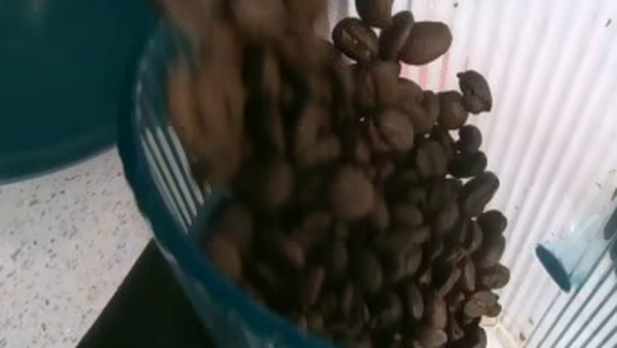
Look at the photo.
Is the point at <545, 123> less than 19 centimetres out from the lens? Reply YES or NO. YES
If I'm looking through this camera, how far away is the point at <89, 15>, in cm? Somewhere near 12.0 centimetres.
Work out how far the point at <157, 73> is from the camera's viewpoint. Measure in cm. I'd say 9.4 centimetres.
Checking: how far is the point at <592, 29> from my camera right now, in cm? The depth is 12.1 centimetres.
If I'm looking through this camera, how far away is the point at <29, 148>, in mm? About 94 millimetres.
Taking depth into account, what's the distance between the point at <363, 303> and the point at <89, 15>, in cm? 7.6 centimetres
